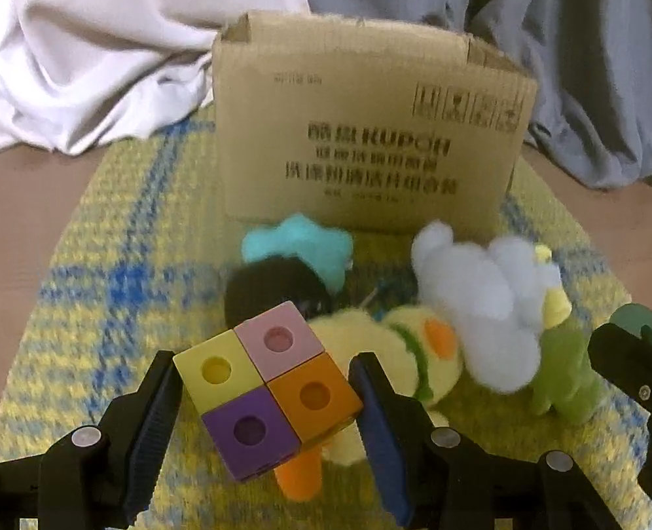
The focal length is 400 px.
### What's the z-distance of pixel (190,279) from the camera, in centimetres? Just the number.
28.3

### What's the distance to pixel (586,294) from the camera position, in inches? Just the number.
12.1

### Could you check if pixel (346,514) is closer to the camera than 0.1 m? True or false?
False

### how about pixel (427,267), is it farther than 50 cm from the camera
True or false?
False

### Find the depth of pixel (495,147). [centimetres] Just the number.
27.3

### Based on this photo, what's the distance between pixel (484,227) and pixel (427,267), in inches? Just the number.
4.1

